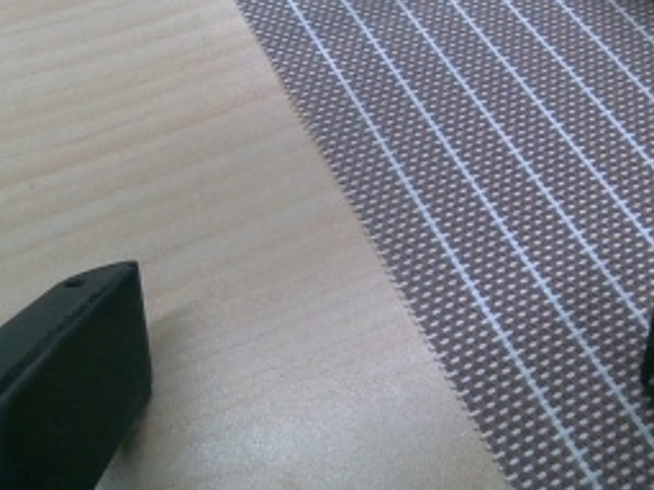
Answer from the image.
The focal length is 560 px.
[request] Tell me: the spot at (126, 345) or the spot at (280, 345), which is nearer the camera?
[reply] The spot at (126, 345)
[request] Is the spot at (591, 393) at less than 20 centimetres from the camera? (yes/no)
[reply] Yes
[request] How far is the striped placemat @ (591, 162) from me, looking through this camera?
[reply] ~11.9 centimetres
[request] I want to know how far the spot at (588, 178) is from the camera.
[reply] ~11.7 centimetres
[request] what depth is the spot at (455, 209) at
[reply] ~11.4 centimetres
